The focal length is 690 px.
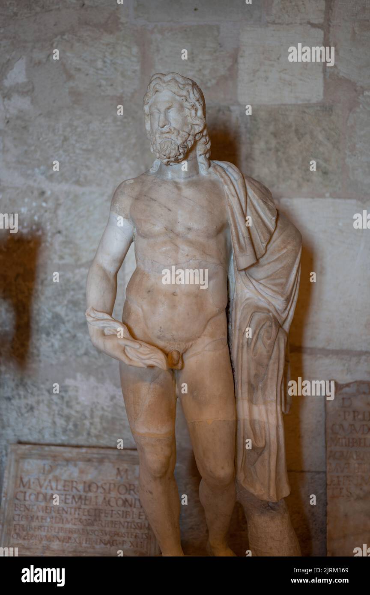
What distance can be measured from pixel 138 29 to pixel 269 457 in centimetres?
224

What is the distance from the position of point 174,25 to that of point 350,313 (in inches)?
67.5

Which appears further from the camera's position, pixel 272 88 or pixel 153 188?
pixel 272 88

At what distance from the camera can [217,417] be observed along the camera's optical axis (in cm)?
262

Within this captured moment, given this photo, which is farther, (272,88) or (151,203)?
(272,88)

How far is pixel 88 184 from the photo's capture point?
3.56 meters

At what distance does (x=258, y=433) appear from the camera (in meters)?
2.75

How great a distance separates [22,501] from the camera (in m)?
3.43

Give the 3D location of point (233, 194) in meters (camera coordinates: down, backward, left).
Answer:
(-0.40, -2.67, -0.19)

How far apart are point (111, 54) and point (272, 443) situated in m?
2.14

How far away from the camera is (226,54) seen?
3.50 meters

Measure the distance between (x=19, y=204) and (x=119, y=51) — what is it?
37.2 inches

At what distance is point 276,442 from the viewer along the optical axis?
276 centimetres

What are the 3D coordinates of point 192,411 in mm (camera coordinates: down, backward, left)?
(440, -2648, -31)

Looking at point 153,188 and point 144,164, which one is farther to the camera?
point 144,164

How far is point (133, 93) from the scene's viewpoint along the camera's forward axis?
353 centimetres

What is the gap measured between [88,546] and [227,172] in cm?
193

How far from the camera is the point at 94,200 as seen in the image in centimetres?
355

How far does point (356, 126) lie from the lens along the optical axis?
11.4ft

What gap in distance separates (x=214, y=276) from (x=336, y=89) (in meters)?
1.41

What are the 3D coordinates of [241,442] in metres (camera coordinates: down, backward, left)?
(0.58, -2.74, -0.22)
